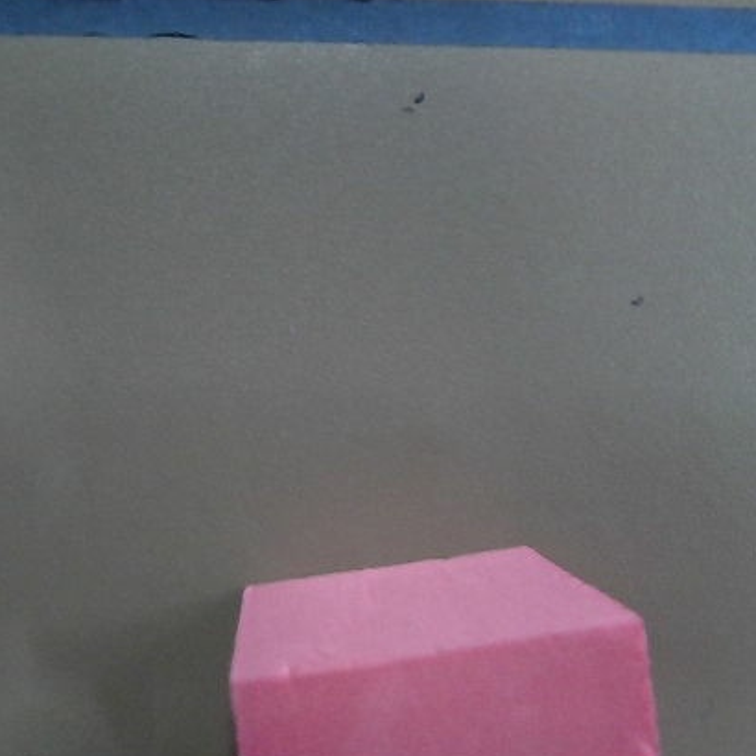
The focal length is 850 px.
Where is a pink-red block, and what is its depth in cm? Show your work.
Position in the image: (463, 697)
Endpoints: (233, 694), (651, 694)
Span in the image = 651 - 233 = 418 px
Real span ~ 6.0 cm
Depth = focal length * real span / span in the image = 850 * 6.0 / 418 = 12.2 cm
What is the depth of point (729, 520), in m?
0.19
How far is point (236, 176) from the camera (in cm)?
18.2
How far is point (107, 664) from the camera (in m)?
0.18
